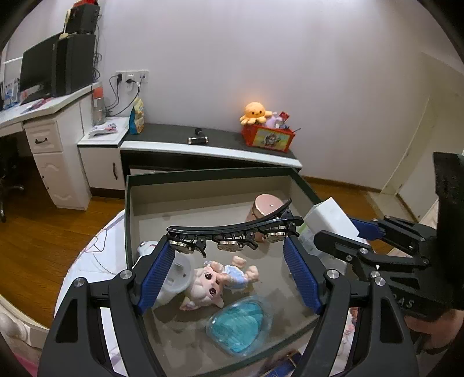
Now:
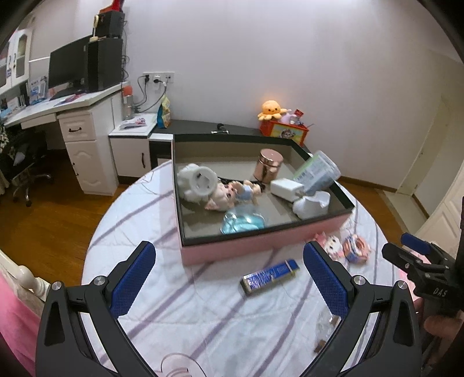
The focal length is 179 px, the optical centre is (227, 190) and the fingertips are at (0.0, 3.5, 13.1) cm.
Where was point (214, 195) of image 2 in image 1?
[192, 294]
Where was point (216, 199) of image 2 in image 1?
[195, 299]
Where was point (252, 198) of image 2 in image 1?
[246, 286]
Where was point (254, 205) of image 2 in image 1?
[250, 290]
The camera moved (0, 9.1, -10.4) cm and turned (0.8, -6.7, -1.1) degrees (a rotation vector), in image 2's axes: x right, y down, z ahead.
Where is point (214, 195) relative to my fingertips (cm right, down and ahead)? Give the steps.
In image 1: (192, 294)
Lens distortion: too large to triangulate
Depth by eye ≈ 24.9 cm
Right of the camera = (x - centre x) * depth / focal length = (214 - 227) * 24.9 / 179 = -1.8 cm
Down from the camera = (y - centre y) * depth / focal length = (195 - 190) * 24.9 / 179 = 0.7 cm
From the fingertips = (right, down, depth) - fingertips = (-1.8, 0.7, 24.9) - (0.0, 3.5, 13.1) = (-1.8, -2.8, 11.8) cm
Between the fingers? no
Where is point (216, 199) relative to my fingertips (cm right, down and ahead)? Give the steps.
In image 1: (195, 299)
Lens distortion: too large to triangulate
Depth by eye ≈ 24.8 cm
Right of the camera = (x - centre x) * depth / focal length = (216 - 227) * 24.8 / 179 = -1.5 cm
Down from the camera = (y - centre y) * depth / focal length = (199 - 190) * 24.8 / 179 = 1.2 cm
From the fingertips = (right, down, depth) - fingertips = (-1.5, 1.2, 24.8) - (0.0, 3.5, 13.1) = (-1.5, -2.3, 11.7) cm
Between the fingers? no
